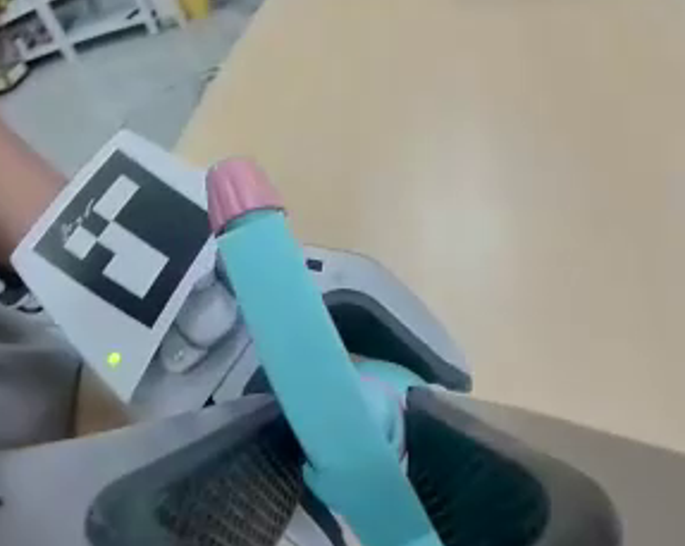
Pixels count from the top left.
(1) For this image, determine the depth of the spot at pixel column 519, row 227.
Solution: 283 millimetres from the camera.
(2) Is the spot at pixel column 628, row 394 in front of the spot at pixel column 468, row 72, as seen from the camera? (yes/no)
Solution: yes
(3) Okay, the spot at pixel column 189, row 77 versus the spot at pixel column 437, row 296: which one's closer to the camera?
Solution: Looks like the spot at pixel column 437, row 296.
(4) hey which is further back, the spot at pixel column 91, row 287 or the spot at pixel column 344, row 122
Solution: I'd go with the spot at pixel column 344, row 122.
